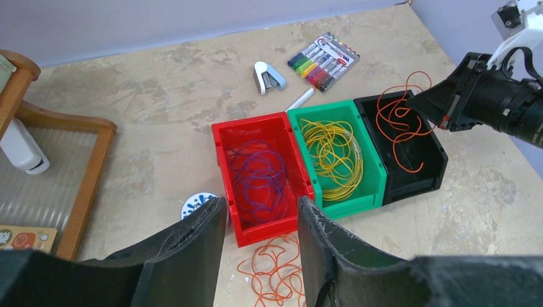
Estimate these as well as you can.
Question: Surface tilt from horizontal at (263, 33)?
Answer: 0°

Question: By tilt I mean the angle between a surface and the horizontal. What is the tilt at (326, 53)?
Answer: 2°

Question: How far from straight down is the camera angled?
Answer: 25°

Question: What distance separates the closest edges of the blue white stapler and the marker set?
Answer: 44 mm

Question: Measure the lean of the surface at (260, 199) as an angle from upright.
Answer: 89°

